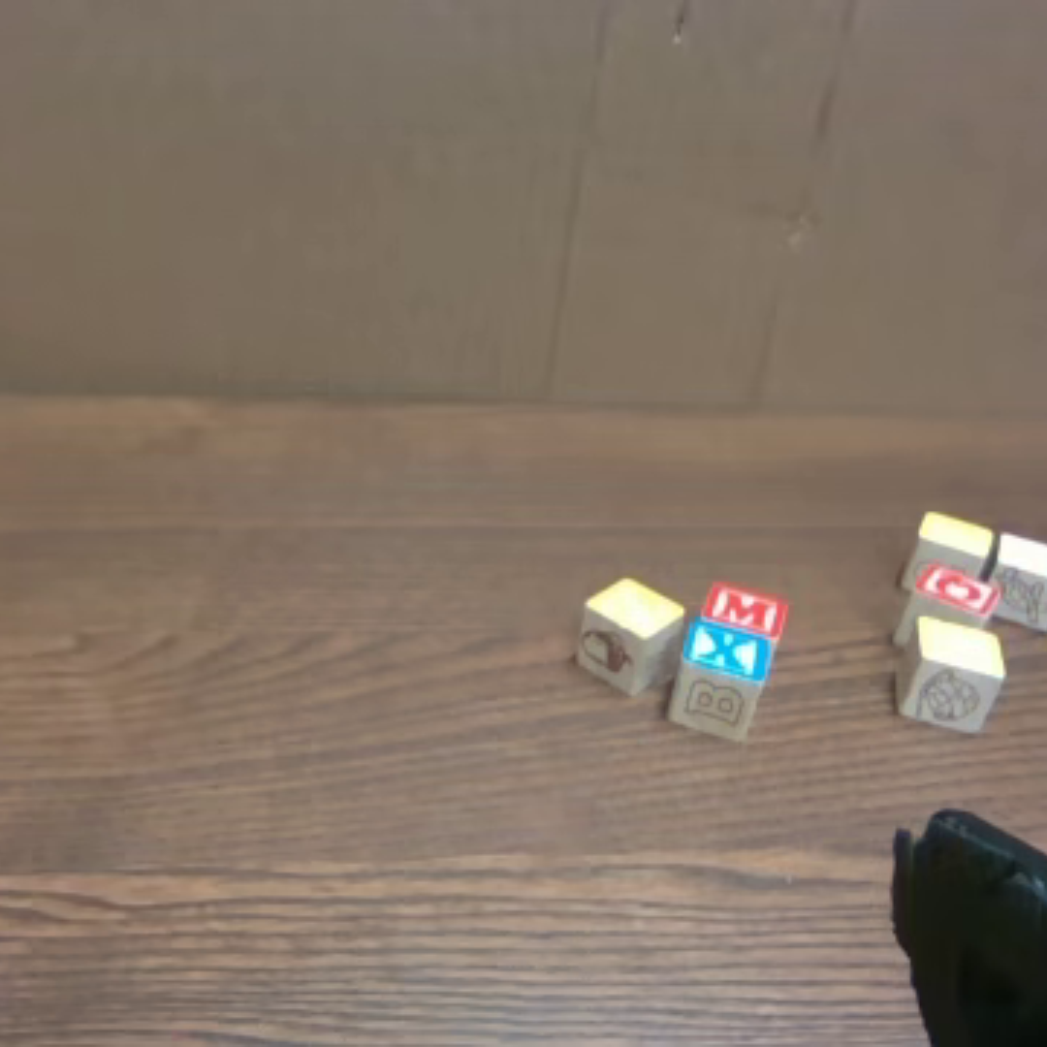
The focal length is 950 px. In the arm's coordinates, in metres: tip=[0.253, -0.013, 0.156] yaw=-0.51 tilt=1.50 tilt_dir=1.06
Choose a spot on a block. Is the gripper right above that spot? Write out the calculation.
Block: pixel (632, 615)
Where the gripper would land: below the image
Offset right in the image ≈ 0.098 m
Offset up in the image ≈ 0.240 m
Image right, in the arm's axes = (cos(yaw), sin(yaw)) = (cos(-0.51), sin(-0.51)) = (0.873, -0.488)
Image up, in the arm's axes = (-sin(yaw), cos(yaw)) = (0.488, 0.873)
Move = offset right * image right + offset up * image up = 0.098 * (0.873, -0.488) + 0.240 * (0.488, 0.873) = (0.203, 0.162) m
New position = tip + move = (0.253, -0.013) + (0.203, 0.162) = (0.456, 0.149) m
Distance to move = sqrt(0.203^2 + 0.162^2) = 0.260 m
Lined up (within 0.02 m)? 0.260 >= 0.02, so no
